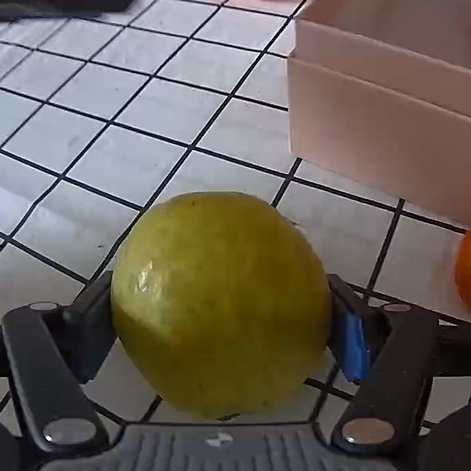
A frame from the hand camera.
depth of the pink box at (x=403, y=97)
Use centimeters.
16.1 centimeters.
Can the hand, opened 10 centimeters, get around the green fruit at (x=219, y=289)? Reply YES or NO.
YES.
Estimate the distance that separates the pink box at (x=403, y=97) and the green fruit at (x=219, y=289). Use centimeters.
9.9 centimeters.
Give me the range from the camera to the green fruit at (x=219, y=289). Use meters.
0.099 meters.
